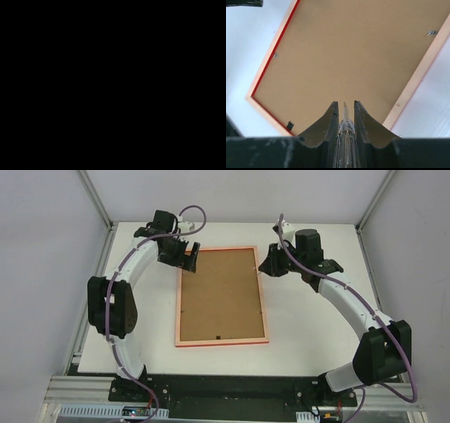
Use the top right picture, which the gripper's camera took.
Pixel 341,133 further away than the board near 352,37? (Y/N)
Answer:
N
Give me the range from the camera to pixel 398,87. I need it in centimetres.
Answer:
29.6
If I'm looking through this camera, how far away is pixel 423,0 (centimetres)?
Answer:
29.2
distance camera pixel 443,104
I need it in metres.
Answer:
0.267
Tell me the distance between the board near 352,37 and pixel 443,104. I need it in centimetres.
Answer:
20.3
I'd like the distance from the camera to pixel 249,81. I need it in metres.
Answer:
0.471
